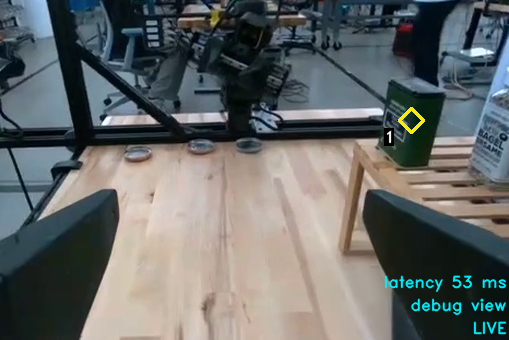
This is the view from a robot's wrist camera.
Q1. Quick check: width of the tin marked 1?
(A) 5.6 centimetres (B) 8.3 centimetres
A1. (A) 5.6 centimetres

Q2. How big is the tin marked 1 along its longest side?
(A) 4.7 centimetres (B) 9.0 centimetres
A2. (B) 9.0 centimetres

